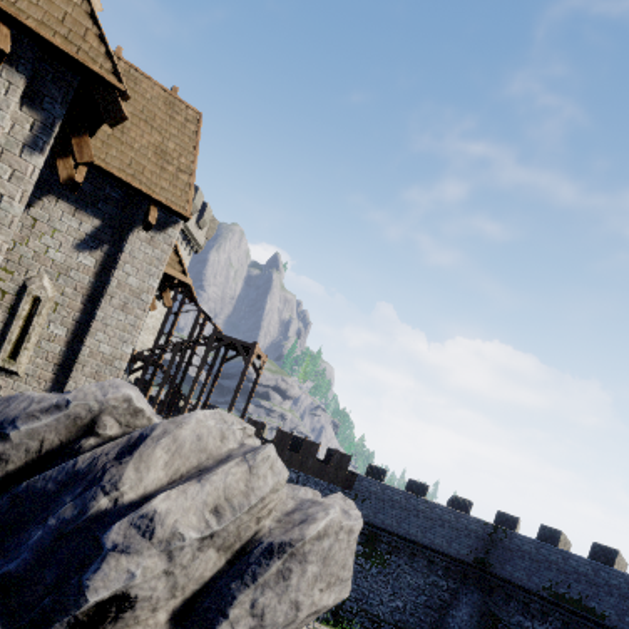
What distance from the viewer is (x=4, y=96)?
6.70m

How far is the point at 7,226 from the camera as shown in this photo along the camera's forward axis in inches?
269

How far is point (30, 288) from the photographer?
953 cm

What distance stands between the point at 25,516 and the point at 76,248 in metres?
5.88

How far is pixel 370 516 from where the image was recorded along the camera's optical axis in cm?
3211

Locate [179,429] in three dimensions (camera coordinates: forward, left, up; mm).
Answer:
(6732, 1794, -1524)

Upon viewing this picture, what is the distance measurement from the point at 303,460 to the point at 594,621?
1662 cm

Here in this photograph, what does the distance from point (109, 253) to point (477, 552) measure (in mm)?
28709

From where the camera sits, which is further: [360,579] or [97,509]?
[360,579]

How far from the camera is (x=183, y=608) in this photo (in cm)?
592

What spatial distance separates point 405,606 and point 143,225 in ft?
95.7

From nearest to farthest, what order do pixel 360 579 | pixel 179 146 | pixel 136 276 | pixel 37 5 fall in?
1. pixel 37 5
2. pixel 136 276
3. pixel 179 146
4. pixel 360 579

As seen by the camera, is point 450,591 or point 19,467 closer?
point 19,467

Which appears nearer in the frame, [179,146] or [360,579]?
[179,146]

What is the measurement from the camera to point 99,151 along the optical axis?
10201mm

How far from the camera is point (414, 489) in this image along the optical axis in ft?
120

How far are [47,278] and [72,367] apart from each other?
1776 millimetres

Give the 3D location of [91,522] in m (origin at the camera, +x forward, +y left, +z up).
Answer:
(5.60, 2.58, -2.40)

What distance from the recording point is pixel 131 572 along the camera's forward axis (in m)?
5.06

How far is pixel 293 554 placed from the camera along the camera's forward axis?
632 cm

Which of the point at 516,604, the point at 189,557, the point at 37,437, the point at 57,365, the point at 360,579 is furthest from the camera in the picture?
the point at 360,579

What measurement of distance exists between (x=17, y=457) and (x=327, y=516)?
162 inches

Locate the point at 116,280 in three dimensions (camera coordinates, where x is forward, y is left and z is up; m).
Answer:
(10.43, 4.03, 0.67)
